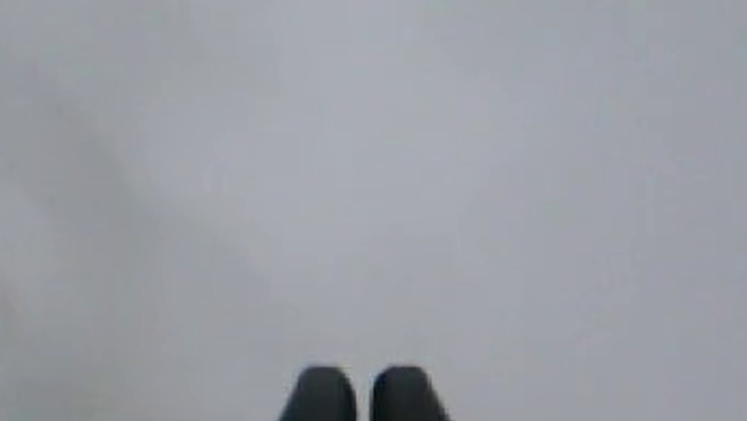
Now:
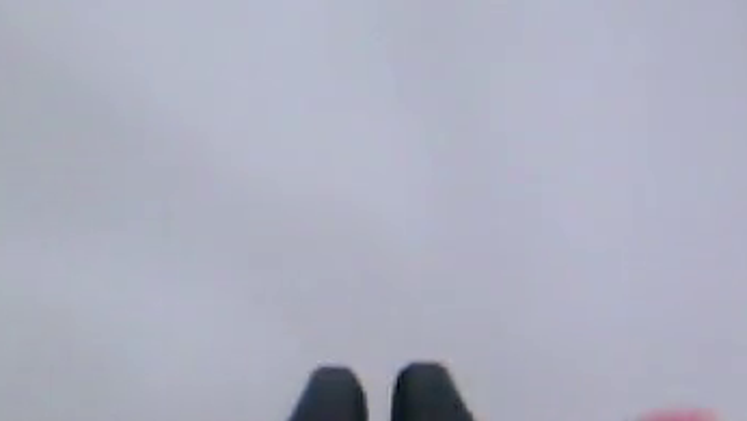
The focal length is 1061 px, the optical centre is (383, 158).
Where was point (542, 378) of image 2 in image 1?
out of view
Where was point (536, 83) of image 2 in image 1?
[642, 302]
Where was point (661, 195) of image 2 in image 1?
out of view
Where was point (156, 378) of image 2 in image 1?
[249, 400]
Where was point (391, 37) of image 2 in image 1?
[532, 222]
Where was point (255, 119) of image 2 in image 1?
[395, 241]
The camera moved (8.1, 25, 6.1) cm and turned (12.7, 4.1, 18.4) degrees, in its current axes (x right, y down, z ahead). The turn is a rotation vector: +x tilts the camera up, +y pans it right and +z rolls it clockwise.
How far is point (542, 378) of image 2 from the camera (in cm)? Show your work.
In image 1: out of view, so can't triangulate
Estimated depth ≈ 66.9 cm
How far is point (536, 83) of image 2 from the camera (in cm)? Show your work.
In image 1: (642, 302)
Lens distortion: small
With the camera's turn undone = (642, 302) rotated by (-12.7, -4.1, -18.4) degrees = (645, 462)
Shift in y = 462 - 83 = 379 px
Pixels from centre = 462 - 158 = 304 px
Depth = (focal length * move down - pixels from centre * move ahead) / shift = (1061 * 25 - 304 * 6.1) / 379 = (26525 - 1854.4) / 379 = 24670.6 / 379 = 65.1 cm
